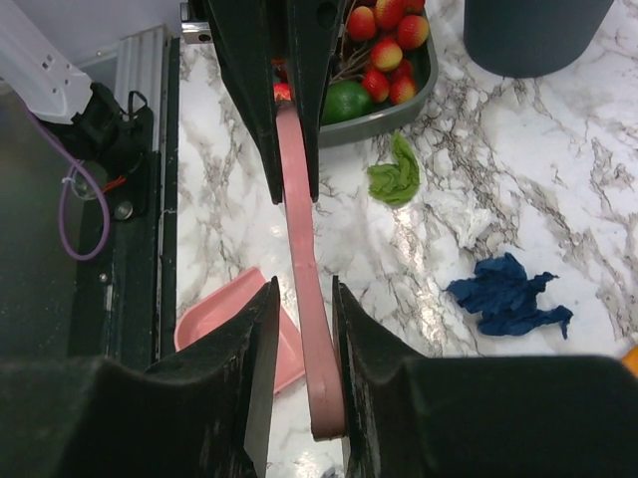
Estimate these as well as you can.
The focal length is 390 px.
Am I right that the blue scrap @ (508,296) is closer to the camera than the surface at (169,266), or not?
Answer: yep
Am I right that the surface at (12,144) is closer to the camera than the surface at (173,280), or not?
Answer: nope
Am I right that the surface at (373,113) is closer to the camera than the surface at (437,459), or not?
Answer: nope
Tell me the distance from the camera to the surface at (485,234). Round it.
Answer: Approximately 44 centimetres.
Depth to the surface at (505,176), please. Round it.
Answer: Looks like 46 centimetres.
Straight-line distance, the blue scrap @ (508,296) to the surface at (12,144)? Round it.
Answer: 83 centimetres
